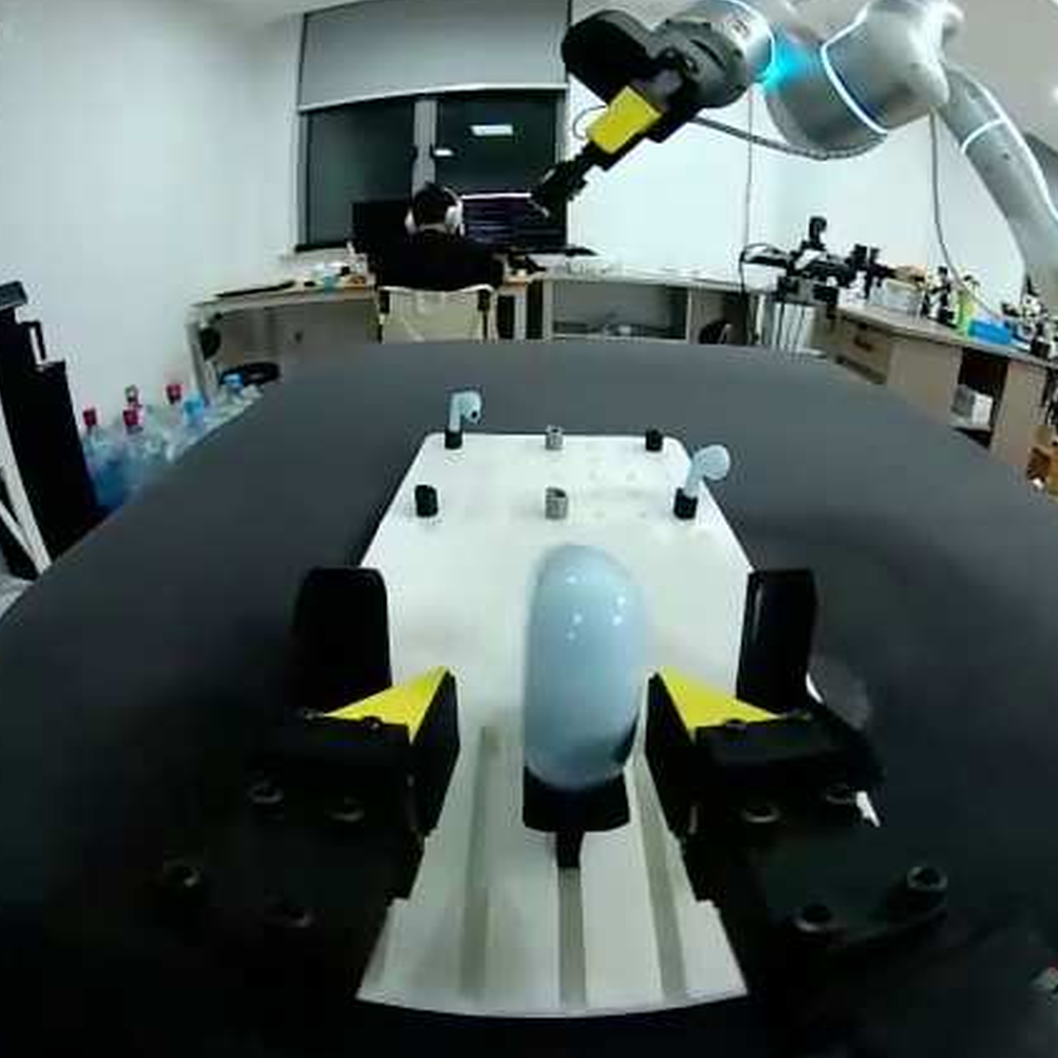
The estimated width of the pale blue earbud case is 2.3 centimetres.
Looking through the camera, the pale blue earbud case is about 9.0 centimetres away.
